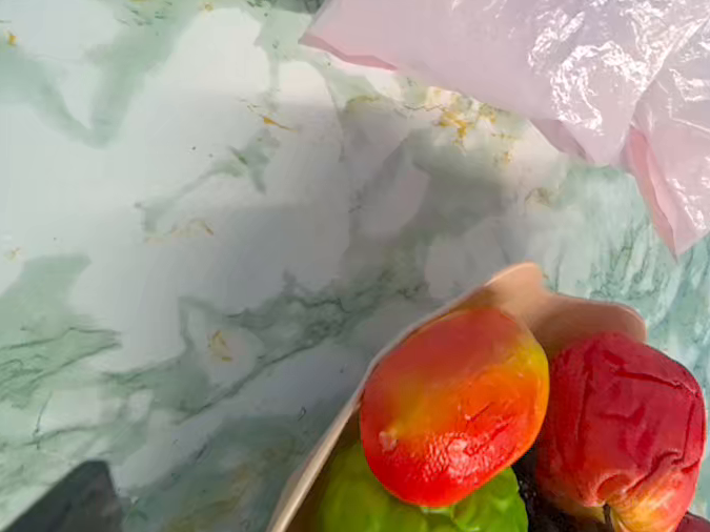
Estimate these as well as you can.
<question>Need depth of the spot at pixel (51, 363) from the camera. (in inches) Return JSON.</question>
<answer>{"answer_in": 8.8}</answer>
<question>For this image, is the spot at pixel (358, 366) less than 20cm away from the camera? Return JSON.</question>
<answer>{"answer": false}</answer>
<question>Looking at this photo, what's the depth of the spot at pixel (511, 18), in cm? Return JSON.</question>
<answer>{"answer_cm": 18.9}</answer>
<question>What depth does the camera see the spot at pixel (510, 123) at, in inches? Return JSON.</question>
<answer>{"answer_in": 13.4}</answer>
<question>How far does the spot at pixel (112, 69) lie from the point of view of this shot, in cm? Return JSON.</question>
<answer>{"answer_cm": 21.3}</answer>
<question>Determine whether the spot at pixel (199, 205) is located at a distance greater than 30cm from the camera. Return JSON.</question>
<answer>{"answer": false}</answer>
